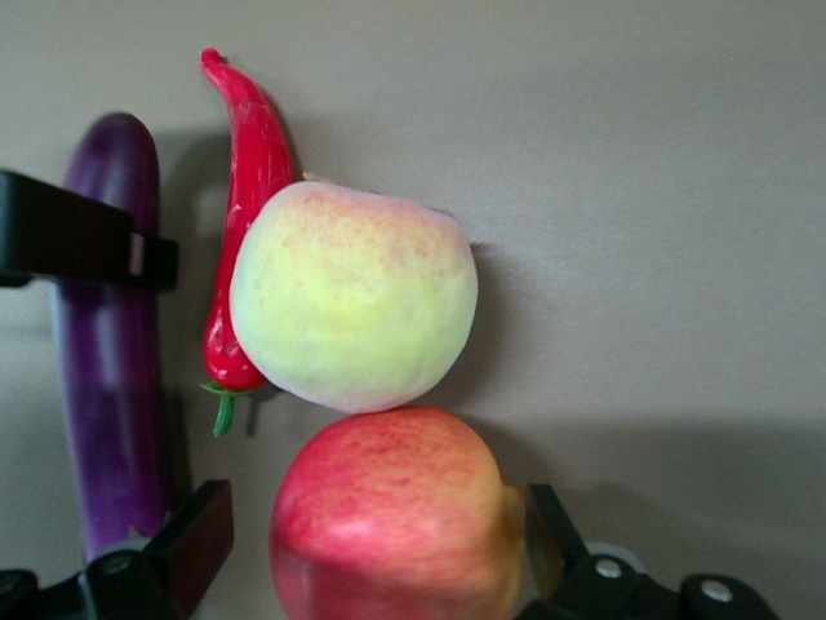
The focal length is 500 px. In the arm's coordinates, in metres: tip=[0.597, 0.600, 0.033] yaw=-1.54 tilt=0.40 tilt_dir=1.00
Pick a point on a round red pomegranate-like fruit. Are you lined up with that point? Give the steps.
Round red pomegranate-like fruit: at (394, 518)
Going straight down, the gripper lands at: (383, 493)
Gap right in the picture ≈ 0.016 m
Gap up in the picture ≈ 0.002 m
Picture right, in the arm's axes = (cos(yaw), sin(yaw)) = (cos(-1.54), sin(-1.54)) = (0.031, -1.000)
Picture up, in the arm's axes = (-sin(yaw), cos(yaw)) = (1.000, 0.031)
Move = gap right × picture right + gap up × picture up = 0.016 × (0.031, -1.000) + 0.002 × (1.000, 0.031) = (0.002, -0.016) m
New position = tip + move = (0.597, 0.600) + (0.002, -0.016) = (0.599, 0.584) m
Length of the move = √(0.002² + (-0.016)²) = 0.016 m
Lined up (within 0.02 m)? 0.016 < 0.02, so yes
